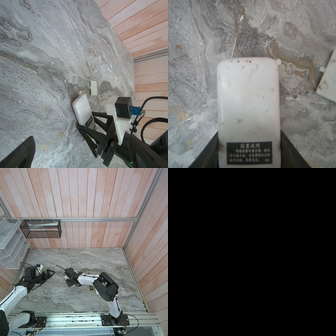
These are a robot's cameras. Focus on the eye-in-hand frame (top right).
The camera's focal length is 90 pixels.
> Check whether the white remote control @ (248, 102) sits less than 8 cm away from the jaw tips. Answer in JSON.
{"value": true}
